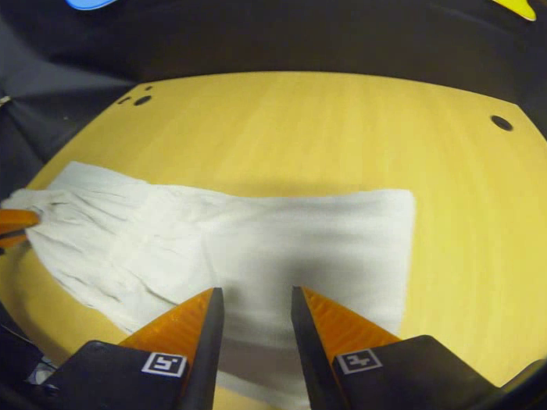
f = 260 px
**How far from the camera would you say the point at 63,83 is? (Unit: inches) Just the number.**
19.1

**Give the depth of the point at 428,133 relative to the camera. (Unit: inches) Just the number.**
11.8

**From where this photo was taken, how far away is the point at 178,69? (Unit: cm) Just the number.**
51.8

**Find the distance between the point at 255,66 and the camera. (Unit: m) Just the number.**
0.480

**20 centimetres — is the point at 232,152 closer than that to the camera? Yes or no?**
No

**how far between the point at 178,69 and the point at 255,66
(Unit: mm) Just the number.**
212

